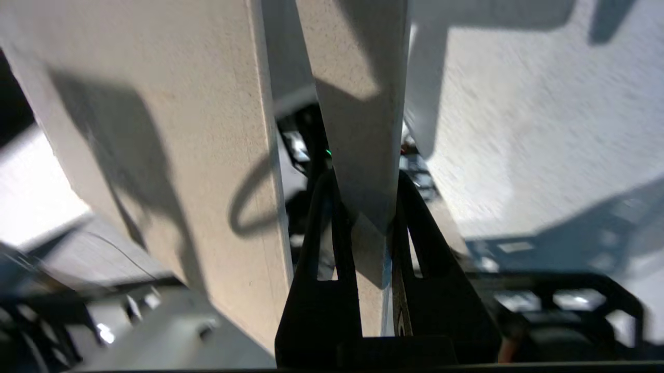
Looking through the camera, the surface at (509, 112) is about 10.3 inches away.
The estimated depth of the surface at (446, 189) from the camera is 12.5 inches.
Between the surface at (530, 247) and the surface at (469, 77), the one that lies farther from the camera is the surface at (530, 247).
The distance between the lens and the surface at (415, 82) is 10.1 inches.
